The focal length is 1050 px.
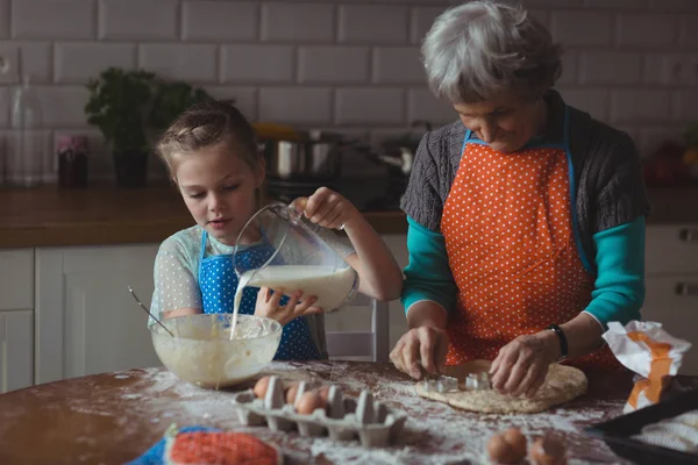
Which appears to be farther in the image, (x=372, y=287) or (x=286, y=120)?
(x=286, y=120)

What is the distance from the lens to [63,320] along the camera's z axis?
2.44m

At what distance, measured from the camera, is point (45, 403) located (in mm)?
1499

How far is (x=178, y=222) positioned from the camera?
246 centimetres

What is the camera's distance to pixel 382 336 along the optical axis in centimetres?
202

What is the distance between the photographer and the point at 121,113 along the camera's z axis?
9.43 feet

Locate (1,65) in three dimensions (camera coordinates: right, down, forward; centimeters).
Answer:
(-96, -46, 288)

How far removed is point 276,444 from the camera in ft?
4.38

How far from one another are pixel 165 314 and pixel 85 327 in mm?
665

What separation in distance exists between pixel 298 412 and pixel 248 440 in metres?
0.11

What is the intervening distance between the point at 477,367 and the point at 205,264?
548 mm

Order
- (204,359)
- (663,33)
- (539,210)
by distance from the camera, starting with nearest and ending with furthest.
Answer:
(204,359) < (539,210) < (663,33)

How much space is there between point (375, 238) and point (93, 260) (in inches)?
34.8

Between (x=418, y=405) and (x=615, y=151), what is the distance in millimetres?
577

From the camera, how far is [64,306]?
8.00 ft

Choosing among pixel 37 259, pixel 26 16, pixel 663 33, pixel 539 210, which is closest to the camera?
pixel 539 210

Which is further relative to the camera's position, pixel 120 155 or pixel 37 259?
pixel 120 155

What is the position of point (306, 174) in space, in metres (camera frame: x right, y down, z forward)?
(-0.11, -0.15, 2.81)

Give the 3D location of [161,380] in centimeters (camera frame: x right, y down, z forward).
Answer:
(-29, 23, 160)

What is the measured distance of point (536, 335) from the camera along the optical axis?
1.57 m

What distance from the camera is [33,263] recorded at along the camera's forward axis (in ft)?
7.83

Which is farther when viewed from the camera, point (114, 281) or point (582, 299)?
point (114, 281)

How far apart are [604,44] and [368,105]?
84cm
